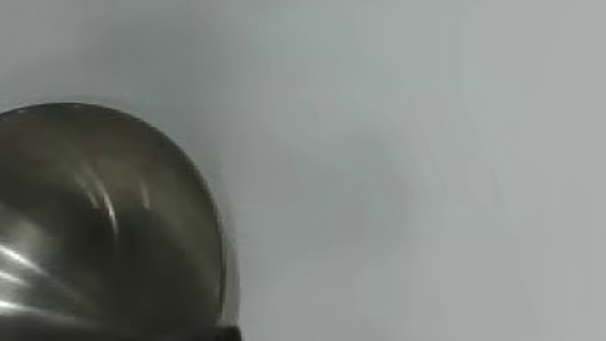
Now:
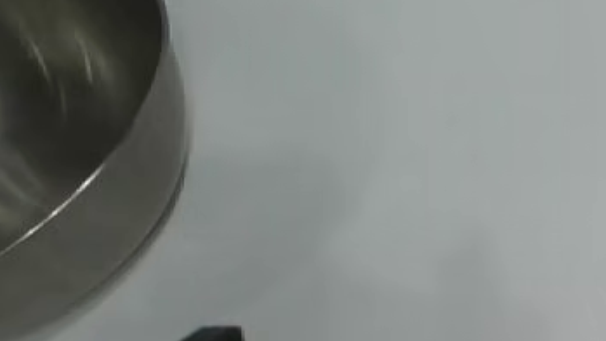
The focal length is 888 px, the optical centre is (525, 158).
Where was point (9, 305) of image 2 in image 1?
out of view
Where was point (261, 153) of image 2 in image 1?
[304, 289]
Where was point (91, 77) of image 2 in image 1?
[138, 204]
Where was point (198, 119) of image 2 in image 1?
[242, 243]
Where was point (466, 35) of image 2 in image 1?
[486, 165]
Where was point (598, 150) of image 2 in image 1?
out of view
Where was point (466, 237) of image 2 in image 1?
out of view
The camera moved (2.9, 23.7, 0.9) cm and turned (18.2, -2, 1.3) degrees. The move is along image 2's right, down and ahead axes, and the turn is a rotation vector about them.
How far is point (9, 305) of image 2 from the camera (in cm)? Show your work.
Match in image 1: out of view, so can't triangulate
Depth ≈ 35.7 cm
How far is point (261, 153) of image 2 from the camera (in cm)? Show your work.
Match in image 1: (304, 289)
Lens distortion: small
With the camera's turn undone = (304, 289) rotated by (-18.2, 2, -1.3) degrees = (322, 605)
Disparity in y = 605 - 153 = 452 px
Pixels from centre = 605 - 158 = 447 px
Depth = (focal length * move down - pixels from centre * move ahead) / disparity = (888 * 23.7 - 447 * 0.9) / 452 = (21045.6 - 402.3) / 452 = 20643.3 / 452 = 45.7 cm
